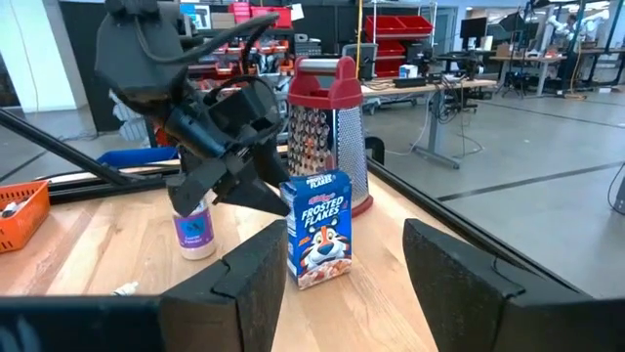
Query: Is point 391,199 farther from the camera than point 277,59, or is it the other way around? Reply in plain English.
Result: Point 277,59, it's more distant.
Query: Point 166,71 — depth? Reply in plain English.
Result: I'd estimate 0.25 metres.
Query: Order point 159,147 and point 401,288 by distance to the camera: which is closest? Reply in plain English.
Result: That would be point 401,288.
Query: Determine whether point 528,248 or point 438,102 is closer to the camera. Reply in plain English.
Result: Point 528,248 is nearer the lens.
Query: Checking: how far is point 528,248 from point 277,59? Reply in plain English.
Result: It's about 1.97 metres.
